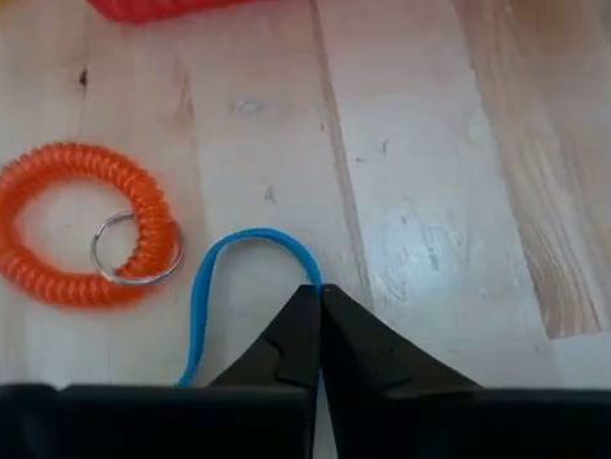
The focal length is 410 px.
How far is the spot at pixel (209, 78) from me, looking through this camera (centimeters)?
12.1 cm.

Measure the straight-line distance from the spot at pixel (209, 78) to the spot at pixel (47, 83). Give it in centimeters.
4.9 cm.

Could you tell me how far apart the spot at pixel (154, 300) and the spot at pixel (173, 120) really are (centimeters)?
5.1 cm.

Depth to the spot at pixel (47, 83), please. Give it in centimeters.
11.9 cm.

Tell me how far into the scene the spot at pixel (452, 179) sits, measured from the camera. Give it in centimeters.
11.9 cm.

